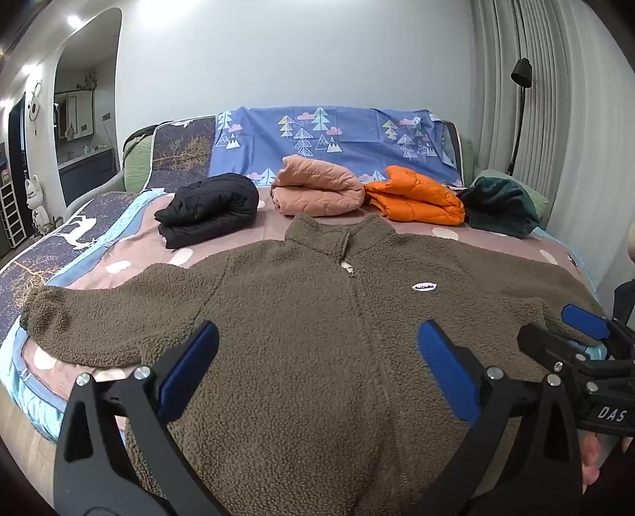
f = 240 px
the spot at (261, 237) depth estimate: 52 centimeters
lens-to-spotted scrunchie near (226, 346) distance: not found
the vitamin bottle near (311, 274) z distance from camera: no vitamin bottle in this image
